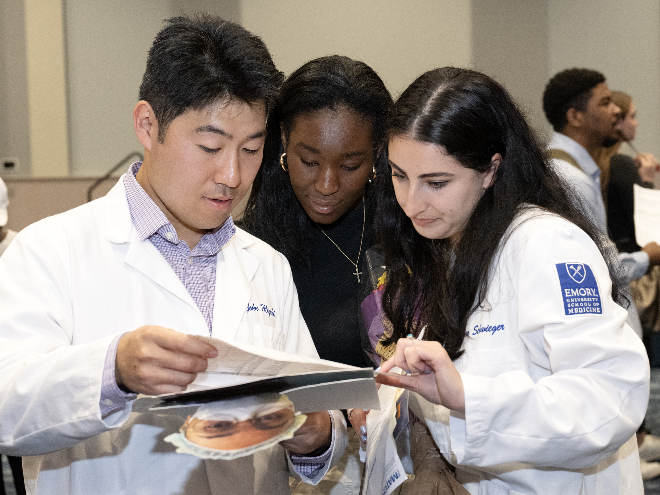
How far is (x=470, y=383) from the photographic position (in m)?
1.07

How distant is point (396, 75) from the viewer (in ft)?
22.9

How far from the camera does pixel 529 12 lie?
6877 millimetres

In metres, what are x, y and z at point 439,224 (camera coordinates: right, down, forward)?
(0.23, -0.05, 1.38)

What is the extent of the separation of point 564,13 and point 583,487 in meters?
6.71

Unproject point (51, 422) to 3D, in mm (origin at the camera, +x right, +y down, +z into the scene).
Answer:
(-438, 276, 1018)

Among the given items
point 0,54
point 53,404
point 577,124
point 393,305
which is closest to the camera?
point 53,404

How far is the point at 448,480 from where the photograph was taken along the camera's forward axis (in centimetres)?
126

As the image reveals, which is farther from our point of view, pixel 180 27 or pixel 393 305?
pixel 393 305

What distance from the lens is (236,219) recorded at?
2289 mm

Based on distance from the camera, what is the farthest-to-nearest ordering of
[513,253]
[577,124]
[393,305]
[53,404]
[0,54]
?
[0,54]
[577,124]
[393,305]
[513,253]
[53,404]

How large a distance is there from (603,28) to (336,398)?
703 cm

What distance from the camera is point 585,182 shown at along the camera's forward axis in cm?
285

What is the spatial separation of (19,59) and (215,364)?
6.84 metres

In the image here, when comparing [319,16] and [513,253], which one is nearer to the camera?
[513,253]

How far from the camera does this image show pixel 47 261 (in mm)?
1198

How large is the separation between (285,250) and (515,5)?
588 centimetres

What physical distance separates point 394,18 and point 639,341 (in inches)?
253

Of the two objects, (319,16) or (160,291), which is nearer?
(160,291)

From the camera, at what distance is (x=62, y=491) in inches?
47.4

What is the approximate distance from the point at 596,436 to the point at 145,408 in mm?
752

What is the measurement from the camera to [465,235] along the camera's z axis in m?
1.36

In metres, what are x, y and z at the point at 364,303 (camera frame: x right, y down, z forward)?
(0.09, 0.15, 1.69)
